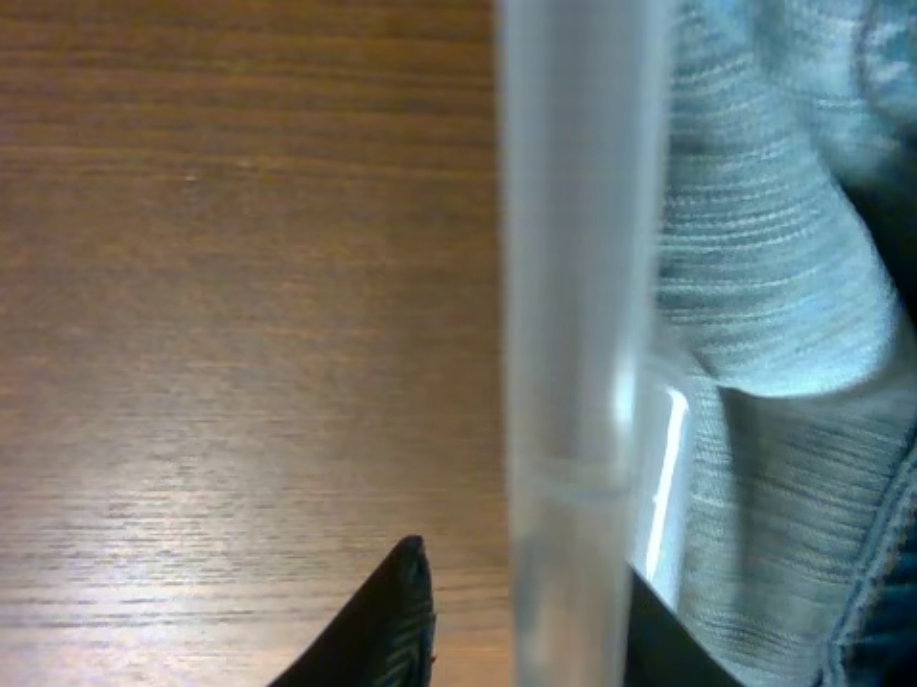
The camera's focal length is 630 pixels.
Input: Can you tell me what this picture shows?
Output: It shows a blurry, see-through tube-like object close to the camera, above a brown wood-grain surface with crumpled blue fabric on the right.
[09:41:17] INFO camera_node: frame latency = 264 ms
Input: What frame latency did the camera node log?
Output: 264 ms
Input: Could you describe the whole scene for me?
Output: A brown surface with wood grain fills the left side, and bunched-up blue cloth with fine ribbed lines lies along the right. A translucent, tube-like object runs from top to bottom near the middle, out of focus, with another clear, shiny piece beside it. Dark gripper tips poke in at the bottom edge.
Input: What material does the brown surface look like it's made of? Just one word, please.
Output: Wood
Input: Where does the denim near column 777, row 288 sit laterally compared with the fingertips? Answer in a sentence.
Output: I'd say 7.6 cm to the right.
